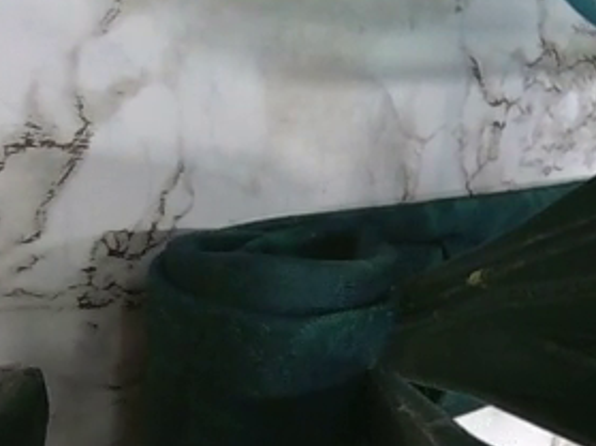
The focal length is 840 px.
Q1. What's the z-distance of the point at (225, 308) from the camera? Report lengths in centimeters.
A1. 13.3

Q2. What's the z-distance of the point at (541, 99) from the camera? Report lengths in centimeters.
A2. 27.5

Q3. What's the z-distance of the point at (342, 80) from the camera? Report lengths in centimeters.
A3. 20.1

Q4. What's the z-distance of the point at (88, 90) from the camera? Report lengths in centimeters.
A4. 15.0

